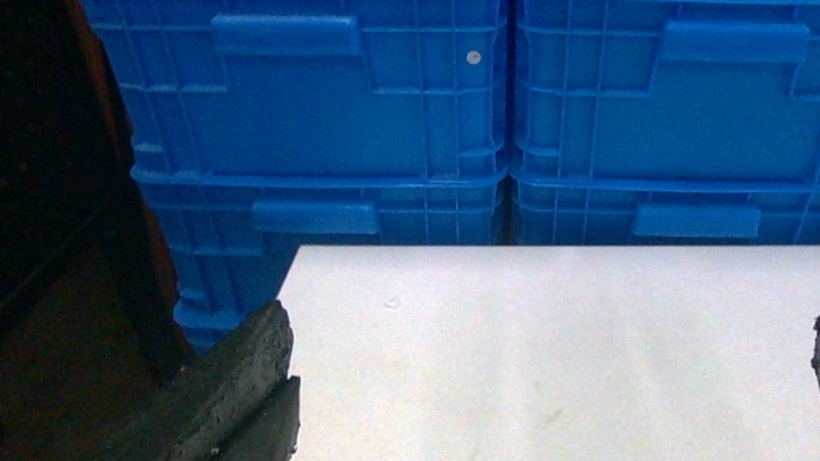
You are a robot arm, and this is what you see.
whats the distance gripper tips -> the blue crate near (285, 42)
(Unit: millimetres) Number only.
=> 400
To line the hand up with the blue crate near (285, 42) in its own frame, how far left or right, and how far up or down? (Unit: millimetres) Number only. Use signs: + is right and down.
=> (-159, 75)
